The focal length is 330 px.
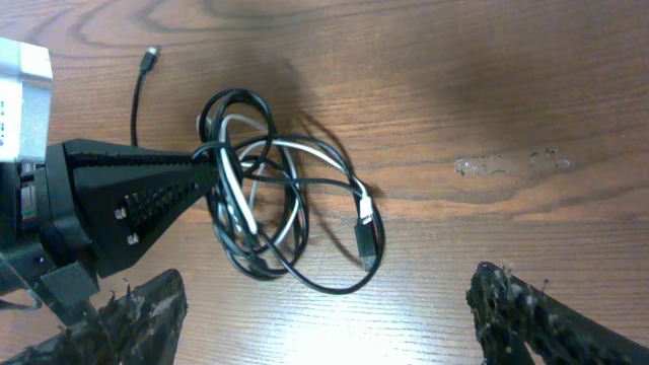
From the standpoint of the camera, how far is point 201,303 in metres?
0.32

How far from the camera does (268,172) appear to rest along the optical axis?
31.9 cm

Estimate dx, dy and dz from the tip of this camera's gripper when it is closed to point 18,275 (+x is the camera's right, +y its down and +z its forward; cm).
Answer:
(-13.1, 0.6, 4.7)

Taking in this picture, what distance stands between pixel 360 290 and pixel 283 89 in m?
0.20

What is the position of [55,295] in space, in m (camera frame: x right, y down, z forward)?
(-0.125, 0.054, 0.153)

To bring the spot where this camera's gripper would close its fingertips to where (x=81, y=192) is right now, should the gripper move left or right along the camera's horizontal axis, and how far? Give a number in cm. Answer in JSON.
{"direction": "left", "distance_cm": 11.6}

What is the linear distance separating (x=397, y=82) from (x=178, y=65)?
0.24 m

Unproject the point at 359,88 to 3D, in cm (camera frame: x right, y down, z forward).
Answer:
(3.5, -8.5, 30.3)

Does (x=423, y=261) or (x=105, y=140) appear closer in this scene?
(x=423, y=261)

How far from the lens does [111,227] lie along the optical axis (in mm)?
175

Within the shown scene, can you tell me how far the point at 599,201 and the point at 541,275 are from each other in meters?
0.07

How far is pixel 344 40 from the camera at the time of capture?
0.31 metres

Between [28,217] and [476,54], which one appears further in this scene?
[476,54]

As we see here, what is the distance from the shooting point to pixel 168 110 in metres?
0.37

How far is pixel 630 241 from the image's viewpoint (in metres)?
0.23

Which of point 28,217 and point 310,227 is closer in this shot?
point 28,217

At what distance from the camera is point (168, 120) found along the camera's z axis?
0.36 m

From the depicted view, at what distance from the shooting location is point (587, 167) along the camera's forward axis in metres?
0.24

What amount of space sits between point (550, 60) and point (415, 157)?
0.13 meters

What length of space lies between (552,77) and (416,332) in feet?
0.75

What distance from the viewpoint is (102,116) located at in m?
0.40

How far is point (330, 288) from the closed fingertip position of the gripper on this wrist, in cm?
20.2

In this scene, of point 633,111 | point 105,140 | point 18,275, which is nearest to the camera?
point 18,275

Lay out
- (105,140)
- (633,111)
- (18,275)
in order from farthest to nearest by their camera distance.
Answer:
1. (105,140)
2. (633,111)
3. (18,275)

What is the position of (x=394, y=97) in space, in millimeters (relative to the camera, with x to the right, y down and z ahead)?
(65, -74, 292)

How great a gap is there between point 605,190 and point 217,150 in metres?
0.28

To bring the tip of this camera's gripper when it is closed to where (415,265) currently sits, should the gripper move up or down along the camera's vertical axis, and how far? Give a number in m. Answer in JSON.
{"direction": "down", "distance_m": 0.034}
